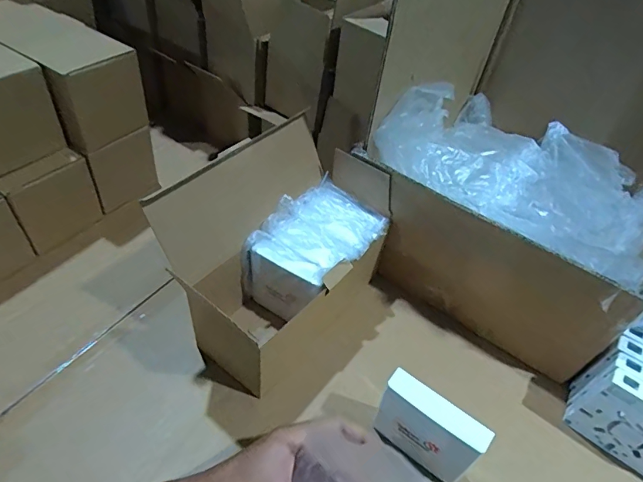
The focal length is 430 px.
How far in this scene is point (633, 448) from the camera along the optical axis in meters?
0.396

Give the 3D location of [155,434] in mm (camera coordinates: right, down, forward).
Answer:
(-150, 175, 387)

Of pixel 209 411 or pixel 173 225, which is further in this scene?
pixel 209 411

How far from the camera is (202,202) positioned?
38.2 centimetres

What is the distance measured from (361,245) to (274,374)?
155 millimetres

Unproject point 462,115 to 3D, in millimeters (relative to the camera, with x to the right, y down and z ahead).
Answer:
(211, -189, 643)

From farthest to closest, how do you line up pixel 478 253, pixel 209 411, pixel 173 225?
1. pixel 478 253
2. pixel 209 411
3. pixel 173 225

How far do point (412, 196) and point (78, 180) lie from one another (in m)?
0.384

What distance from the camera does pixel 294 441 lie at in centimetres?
32.0

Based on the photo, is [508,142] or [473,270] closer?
[473,270]

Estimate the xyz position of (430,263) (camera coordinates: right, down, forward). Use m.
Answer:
(0.123, 0.025, 0.482)

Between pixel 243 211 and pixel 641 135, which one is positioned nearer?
pixel 243 211

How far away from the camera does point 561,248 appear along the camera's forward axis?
39.3 centimetres

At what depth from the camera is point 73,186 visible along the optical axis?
1.648 ft

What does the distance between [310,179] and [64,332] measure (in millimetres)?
302

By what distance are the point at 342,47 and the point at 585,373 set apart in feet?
1.435

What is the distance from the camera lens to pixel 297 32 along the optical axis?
572mm

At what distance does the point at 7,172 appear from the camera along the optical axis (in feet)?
1.477

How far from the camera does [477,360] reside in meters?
0.472

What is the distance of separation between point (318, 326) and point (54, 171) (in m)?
0.339

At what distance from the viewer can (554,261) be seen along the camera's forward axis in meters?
0.428

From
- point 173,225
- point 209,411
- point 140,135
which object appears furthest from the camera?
point 140,135

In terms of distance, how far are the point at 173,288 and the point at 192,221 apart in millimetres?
147
